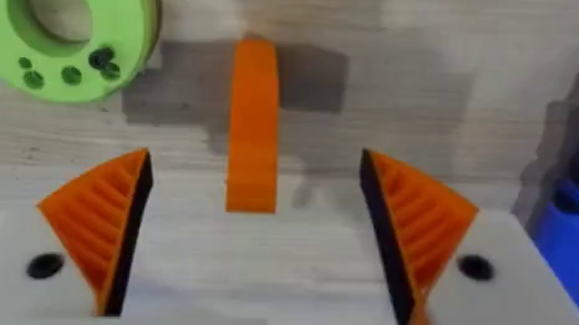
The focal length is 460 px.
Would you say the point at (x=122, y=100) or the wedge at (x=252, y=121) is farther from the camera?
the point at (x=122, y=100)

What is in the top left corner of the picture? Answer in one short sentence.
It is a green ring-shaped part with small holes in it.

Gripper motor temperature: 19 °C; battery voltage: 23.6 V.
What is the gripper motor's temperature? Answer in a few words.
19 °C

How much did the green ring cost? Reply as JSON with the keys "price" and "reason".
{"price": null, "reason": "The photo can't show what the ring cost."}

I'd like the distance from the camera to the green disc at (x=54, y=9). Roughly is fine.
~8 inches

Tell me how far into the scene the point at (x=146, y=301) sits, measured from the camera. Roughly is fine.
~13 inches

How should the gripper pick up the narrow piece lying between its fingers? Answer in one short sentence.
Close the two fingers gently on its long sides, keeping it centred between them.

